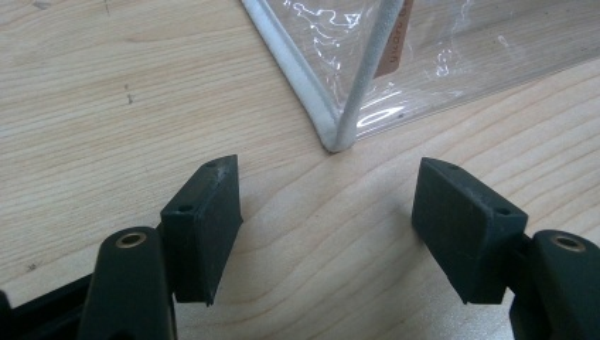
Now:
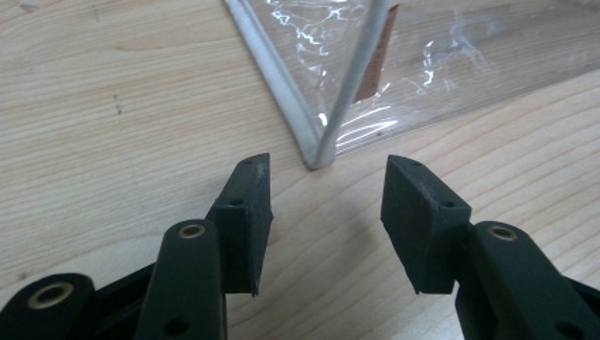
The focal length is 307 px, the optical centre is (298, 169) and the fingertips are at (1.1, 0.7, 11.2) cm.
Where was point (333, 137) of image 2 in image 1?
[353, 118]
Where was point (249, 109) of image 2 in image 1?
[264, 95]
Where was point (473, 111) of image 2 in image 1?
[499, 90]
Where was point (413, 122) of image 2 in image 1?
[436, 103]
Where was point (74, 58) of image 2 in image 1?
[85, 51]
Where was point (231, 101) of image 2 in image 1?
[244, 87]
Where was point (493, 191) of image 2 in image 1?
[527, 172]
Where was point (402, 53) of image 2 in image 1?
[420, 35]
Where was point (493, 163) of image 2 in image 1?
[526, 143]
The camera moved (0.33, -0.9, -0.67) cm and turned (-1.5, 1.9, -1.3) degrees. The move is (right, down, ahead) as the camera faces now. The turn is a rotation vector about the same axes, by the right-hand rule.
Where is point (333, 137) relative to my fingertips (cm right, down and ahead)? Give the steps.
In image 1: (353, 118)
Lens distortion: small
Without the rotation = (353, 118) rotated by (1.5, -1.9, 1.3) degrees = (344, 111)
Shift in y = 111 - 137 = -26 px
Pixels from centre = 111 - 169 = -58 px
Depth = (focal length · move down - pixels from centre · move ahead) / shift = (307 · (-0.9) - (-58) · (-0.67)) / (-26) = (-276.3 - 38.86) / (-26) = -315.16 / (-26) = 12.1 cm
Right of the camera = (x - centre x) · depth / focal length = (333 - 298) · 12.1 / 307 = 1.4 cm
Down from the camera = (y - centre y) · depth / focal length = (137 - 169) · 12.1 / 307 = -1.3 cm
Offset = (right, down, depth) - fingertips = (1.4, -1.3, 12.1) - (1.1, 0.7, 11.2) = (0.3, -2.0, 0.9) cm
If I closed now, would that point be between the fingertips? maybe
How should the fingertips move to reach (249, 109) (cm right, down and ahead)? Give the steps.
In image 1: (264, 95)
Lens distortion: small
Without the rotation = (264, 95) rotated by (1.5, -1.9, 1.3) degrees = (255, 85)
Shift in y = 85 - 109 = -24 px
Pixels from centre = 85 - 169 = -84 px
Depth = (focal length · move down - pixels from centre · move ahead) / shift = (307 · (-0.9) - (-84) · (-0.67)) / (-24) = (-276.3 - 56.28) / (-24) = -332.58 / (-24) = 13.9 cm
Right of the camera = (x - centre x) · depth / focal length = (249 - 298) · 13.9 / 307 = -2.2 cm
Down from the camera = (y - centre y) · depth / focal length = (109 - 169) · 13.9 / 307 = -2.7 cm
Offset = (right, down, depth) - fingertips = (-2.2, -2.7, 13.9) - (1.1, 0.7, 11.2) = (-3.3, -3.4, 2.7) cm
If I closed now, would that point be between the fingertips? no
